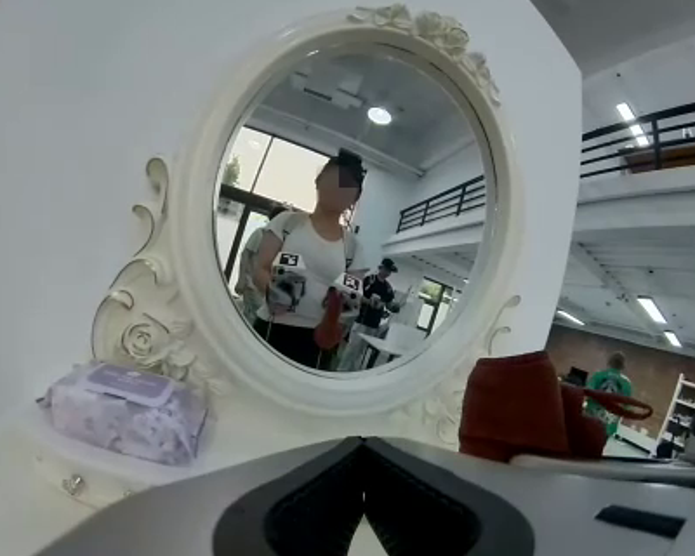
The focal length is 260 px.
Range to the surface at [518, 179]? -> The depth is 41.0 cm.
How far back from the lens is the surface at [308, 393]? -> Maybe 34.3 cm.
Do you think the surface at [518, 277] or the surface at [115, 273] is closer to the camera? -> I'd say the surface at [115, 273].
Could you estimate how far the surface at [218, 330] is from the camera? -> That's 30.5 cm.
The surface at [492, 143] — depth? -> Its depth is about 41.8 cm.
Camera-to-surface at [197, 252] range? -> The camera is 29.7 cm from the surface at [197, 252].
